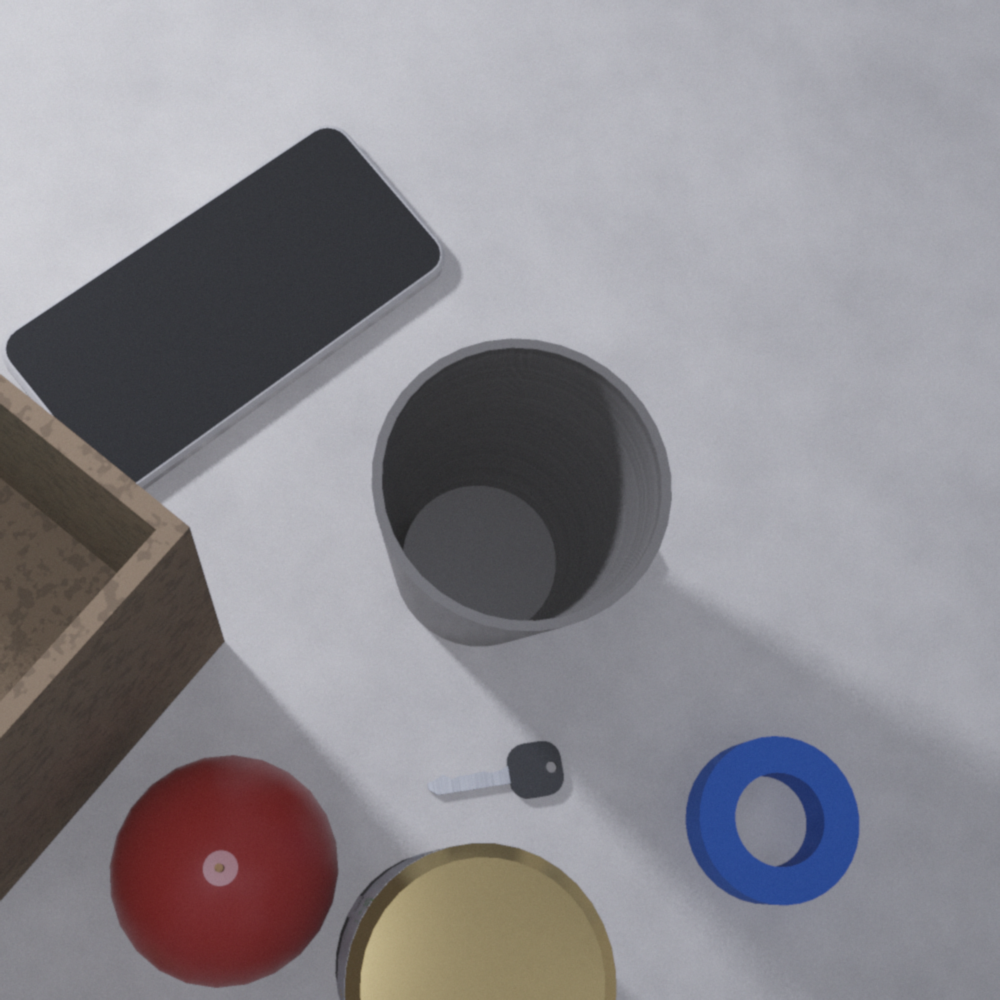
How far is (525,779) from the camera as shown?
50.6cm

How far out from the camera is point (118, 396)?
51.7cm

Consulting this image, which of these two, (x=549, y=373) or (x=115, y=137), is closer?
(x=549, y=373)

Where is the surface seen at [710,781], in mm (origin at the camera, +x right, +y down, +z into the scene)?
(73, 98, 499)

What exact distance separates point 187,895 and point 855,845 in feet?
0.750

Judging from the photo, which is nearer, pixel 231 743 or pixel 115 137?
pixel 231 743

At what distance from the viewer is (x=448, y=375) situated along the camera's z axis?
0.433 meters

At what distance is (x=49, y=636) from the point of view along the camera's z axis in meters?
0.497

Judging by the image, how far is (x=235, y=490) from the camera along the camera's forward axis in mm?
522

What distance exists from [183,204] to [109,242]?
3.1cm

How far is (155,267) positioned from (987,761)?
1.175 feet

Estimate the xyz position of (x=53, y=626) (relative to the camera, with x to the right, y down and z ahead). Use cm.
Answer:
(-15.5, 4.4, 49.8)

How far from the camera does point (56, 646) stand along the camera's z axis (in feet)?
1.095

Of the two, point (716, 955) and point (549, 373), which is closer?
point (549, 373)

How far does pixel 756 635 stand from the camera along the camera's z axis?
53.5 centimetres

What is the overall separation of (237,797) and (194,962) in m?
0.049

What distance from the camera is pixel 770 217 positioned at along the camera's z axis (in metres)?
0.580
